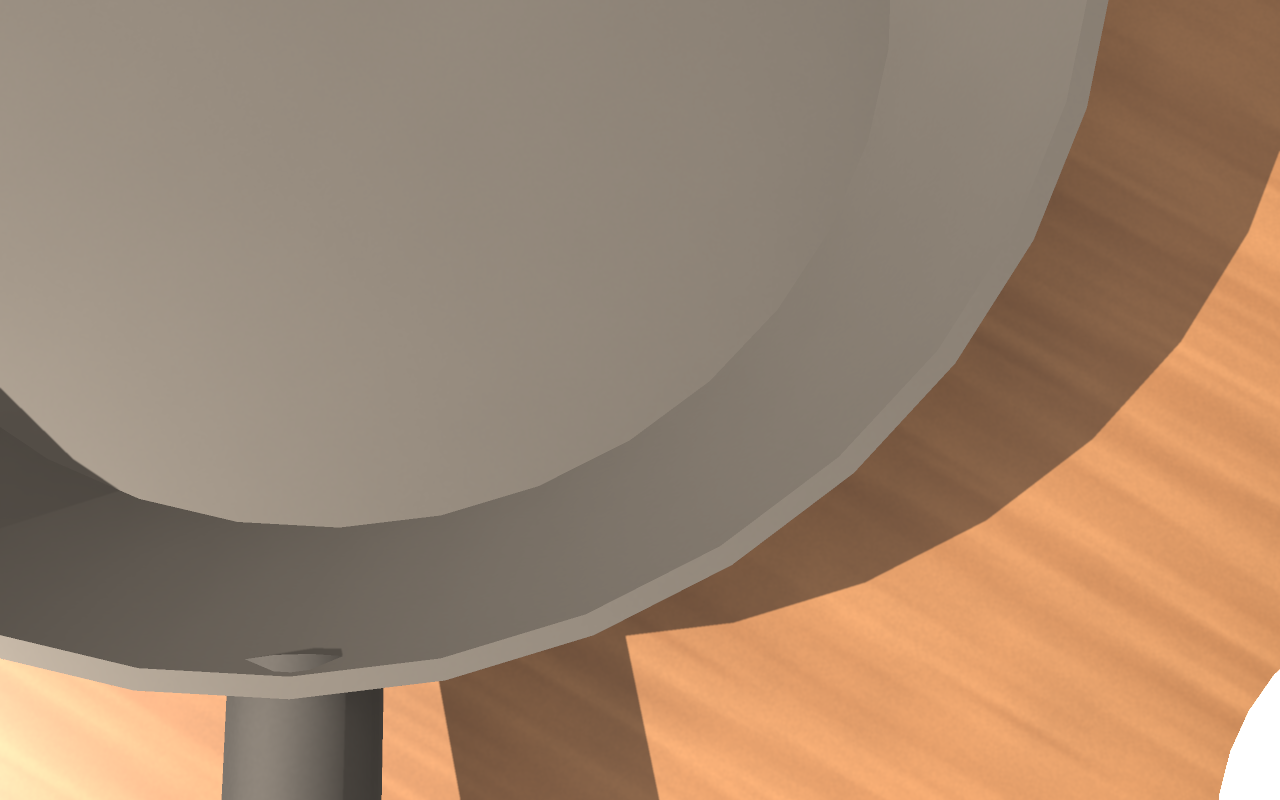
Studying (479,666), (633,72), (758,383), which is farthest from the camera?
(633,72)

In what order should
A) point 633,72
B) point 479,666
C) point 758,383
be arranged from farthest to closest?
point 633,72
point 758,383
point 479,666

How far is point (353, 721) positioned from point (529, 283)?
82 millimetres

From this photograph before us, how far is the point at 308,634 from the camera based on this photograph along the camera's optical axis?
253 millimetres

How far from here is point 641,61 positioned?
0.299m

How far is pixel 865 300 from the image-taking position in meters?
0.273

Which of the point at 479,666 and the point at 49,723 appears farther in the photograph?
the point at 49,723

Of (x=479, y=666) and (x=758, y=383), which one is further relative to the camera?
(x=758, y=383)

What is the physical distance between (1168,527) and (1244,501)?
13 mm

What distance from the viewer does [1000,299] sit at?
0.297m

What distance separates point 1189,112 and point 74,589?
194 millimetres

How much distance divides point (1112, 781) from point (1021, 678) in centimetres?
2.1

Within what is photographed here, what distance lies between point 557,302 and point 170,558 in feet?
0.239

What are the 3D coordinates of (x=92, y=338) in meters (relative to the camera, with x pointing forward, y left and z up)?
(0.292, 0.089, 0.010)

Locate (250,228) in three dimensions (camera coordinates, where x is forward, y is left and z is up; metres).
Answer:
(0.295, 0.064, 0.028)

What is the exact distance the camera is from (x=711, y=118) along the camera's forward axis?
298 millimetres

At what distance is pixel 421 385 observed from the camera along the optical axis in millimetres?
291

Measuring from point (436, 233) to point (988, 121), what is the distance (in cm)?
9.0

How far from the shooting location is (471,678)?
0.287 m

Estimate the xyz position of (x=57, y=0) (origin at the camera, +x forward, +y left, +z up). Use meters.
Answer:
(0.301, 0.097, 0.067)

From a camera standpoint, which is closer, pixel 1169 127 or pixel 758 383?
pixel 758 383

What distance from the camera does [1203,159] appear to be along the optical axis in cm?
30.1

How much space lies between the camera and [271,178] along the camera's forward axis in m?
0.296
